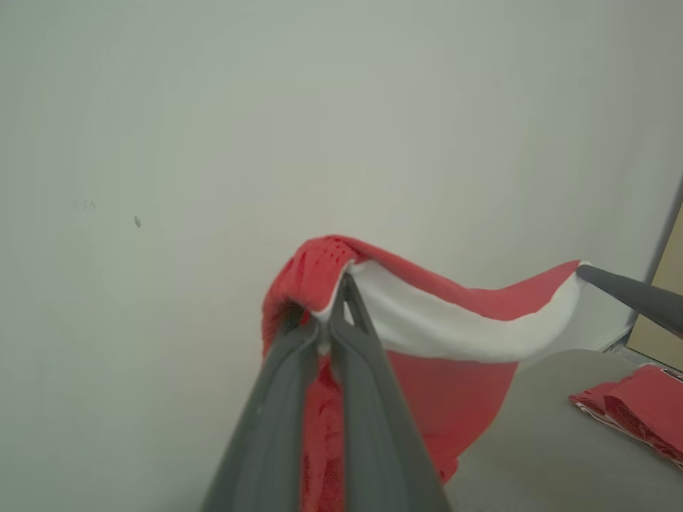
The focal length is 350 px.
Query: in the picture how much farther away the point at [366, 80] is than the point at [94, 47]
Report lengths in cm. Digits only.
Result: 13.7
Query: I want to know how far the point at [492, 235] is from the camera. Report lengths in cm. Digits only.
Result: 58.7
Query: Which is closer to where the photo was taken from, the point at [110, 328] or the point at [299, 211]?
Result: point at [110, 328]
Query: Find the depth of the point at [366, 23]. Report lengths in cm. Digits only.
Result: 35.8
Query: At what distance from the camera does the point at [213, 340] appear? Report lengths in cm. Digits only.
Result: 34.7
